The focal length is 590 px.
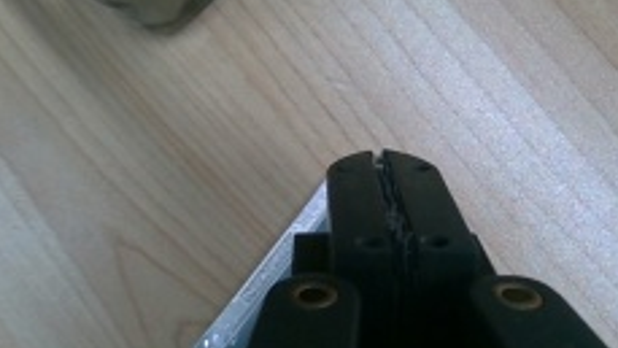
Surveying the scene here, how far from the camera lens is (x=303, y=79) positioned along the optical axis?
15.9 cm

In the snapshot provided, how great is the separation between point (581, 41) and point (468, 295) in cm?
10.9

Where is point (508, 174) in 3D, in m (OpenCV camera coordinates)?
(0.053, 0.000, 0.154)

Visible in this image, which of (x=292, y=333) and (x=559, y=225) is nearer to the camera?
(x=292, y=333)

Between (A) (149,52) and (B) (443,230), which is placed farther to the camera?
(A) (149,52)

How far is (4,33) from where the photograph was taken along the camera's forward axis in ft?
0.55

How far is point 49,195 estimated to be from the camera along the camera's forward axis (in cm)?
16.5

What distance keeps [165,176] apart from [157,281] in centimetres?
2.9

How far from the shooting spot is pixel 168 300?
162 millimetres

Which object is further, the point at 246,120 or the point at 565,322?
the point at 246,120

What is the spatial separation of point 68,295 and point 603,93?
0.15 metres

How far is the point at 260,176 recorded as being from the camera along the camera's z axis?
16.0cm

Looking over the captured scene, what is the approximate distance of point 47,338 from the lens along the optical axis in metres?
0.17

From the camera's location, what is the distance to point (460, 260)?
0.246 feet

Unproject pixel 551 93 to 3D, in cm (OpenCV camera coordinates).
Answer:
(6.5, -2.2, 15.3)

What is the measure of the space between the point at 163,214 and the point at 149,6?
56 millimetres

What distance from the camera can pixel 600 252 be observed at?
152mm

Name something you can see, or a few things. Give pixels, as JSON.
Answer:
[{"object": "silvery packet", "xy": [257, 290]}]
